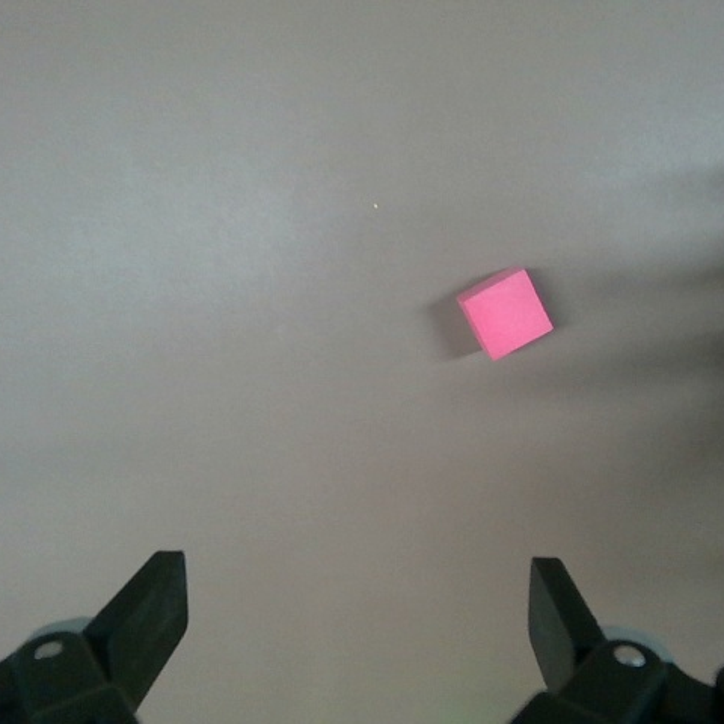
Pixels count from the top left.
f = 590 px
The red foam cube at (503,308) would fall on which page of a book spread, right or left, if the image is printed mirrored?
left
Is the red foam cube at (503,308) neither left of the centre nor in the exact middle of the photo?
yes
